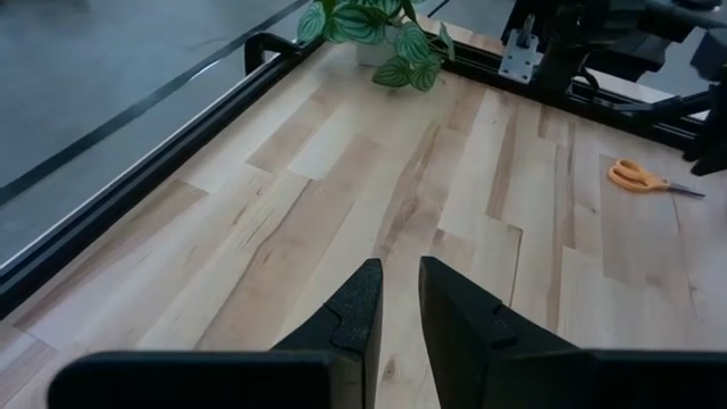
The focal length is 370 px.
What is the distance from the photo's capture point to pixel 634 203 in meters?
0.45

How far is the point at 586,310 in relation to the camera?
1.121 ft

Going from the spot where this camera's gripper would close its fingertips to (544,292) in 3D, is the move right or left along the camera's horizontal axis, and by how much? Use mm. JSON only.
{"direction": "right", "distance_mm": 159}

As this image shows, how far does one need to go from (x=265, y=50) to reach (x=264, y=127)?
0.15 m

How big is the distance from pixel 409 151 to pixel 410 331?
8.92 inches

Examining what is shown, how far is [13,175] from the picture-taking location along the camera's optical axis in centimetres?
136.2

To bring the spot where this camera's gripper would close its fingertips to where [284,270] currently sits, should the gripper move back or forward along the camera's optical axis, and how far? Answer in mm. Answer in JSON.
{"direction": "forward", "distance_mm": 214}

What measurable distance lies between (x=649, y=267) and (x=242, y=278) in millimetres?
413

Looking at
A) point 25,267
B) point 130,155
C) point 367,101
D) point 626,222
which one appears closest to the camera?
point 25,267

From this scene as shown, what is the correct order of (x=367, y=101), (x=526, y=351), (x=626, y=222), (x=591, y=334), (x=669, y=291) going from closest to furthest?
1. (x=526, y=351)
2. (x=591, y=334)
3. (x=669, y=291)
4. (x=626, y=222)
5. (x=367, y=101)

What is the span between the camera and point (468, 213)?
401mm

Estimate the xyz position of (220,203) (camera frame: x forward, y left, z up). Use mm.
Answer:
(361, 143, 4)

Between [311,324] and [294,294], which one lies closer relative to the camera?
[311,324]

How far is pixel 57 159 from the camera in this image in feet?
4.71

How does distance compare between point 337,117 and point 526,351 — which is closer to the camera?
point 526,351

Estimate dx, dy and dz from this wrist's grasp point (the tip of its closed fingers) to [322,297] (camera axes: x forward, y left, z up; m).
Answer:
(0.203, 0.048, -0.056)

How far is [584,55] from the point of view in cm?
51.7

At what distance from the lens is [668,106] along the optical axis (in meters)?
0.52

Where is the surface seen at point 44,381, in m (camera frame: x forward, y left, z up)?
(0.245, 0.216, -0.116)

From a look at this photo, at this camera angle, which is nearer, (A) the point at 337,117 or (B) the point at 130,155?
(A) the point at 337,117

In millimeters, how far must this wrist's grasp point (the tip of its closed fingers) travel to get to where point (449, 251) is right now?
265

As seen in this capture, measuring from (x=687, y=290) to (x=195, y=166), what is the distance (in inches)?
20.74

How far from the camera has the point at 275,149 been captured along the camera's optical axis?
1.381 feet

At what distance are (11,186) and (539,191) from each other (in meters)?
1.75

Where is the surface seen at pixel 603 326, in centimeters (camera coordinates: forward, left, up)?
(33.4, -21.7, -10.8)

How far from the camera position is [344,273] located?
332 mm

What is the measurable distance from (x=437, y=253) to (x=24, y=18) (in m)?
2.78
